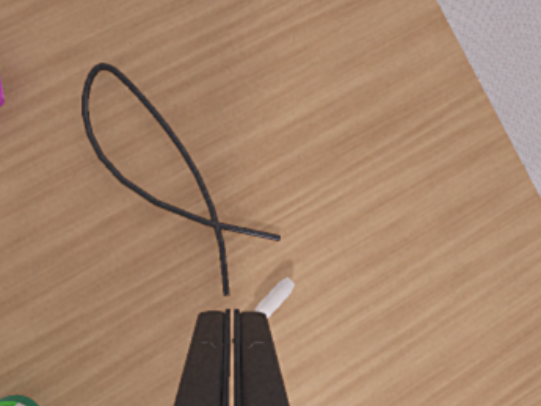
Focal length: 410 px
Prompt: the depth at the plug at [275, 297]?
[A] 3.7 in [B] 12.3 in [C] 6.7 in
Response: B

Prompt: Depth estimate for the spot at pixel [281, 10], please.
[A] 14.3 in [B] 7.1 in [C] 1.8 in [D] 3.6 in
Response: A

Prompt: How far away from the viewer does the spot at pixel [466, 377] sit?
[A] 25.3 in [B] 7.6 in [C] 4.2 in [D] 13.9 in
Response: D

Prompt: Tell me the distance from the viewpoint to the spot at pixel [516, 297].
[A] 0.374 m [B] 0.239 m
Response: A

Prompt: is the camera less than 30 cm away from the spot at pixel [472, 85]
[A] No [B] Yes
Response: A

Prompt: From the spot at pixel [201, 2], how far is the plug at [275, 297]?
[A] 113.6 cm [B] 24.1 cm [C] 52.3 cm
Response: B

